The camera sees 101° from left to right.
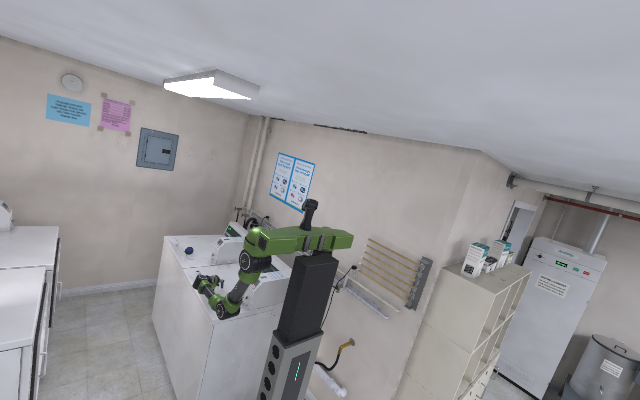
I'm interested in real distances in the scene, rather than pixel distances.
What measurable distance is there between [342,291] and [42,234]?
2342 millimetres

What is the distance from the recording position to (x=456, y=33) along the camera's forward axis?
0.42 meters

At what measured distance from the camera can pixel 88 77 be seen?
235.8 centimetres

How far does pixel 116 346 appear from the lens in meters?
2.33

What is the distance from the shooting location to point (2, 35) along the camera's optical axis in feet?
6.48

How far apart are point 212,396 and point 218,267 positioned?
34.54 inches

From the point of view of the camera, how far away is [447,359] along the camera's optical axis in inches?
61.14

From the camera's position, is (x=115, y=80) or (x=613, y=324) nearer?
(x=115, y=80)

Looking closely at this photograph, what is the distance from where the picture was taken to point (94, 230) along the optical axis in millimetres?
2716

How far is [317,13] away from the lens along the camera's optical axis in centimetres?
46.7

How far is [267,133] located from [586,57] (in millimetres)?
2903

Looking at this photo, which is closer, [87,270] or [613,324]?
[87,270]

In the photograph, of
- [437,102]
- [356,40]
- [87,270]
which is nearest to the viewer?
[356,40]

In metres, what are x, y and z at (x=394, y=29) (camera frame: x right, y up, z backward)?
(0.126, 0.289, -0.452)

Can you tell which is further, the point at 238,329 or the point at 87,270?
the point at 87,270

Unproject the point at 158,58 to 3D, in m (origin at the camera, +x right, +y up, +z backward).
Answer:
(-0.766, 0.671, -1.268)

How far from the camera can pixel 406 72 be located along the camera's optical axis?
24.76 inches

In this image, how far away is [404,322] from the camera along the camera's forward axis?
1.71m

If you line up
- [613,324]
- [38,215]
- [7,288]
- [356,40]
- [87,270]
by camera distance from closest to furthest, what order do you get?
[356,40], [7,288], [38,215], [87,270], [613,324]

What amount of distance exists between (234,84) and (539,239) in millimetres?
3553

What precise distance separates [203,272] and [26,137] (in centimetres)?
189.7

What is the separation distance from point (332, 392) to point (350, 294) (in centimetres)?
80.7

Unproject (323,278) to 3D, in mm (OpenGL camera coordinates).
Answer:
(17, -380, -1295)
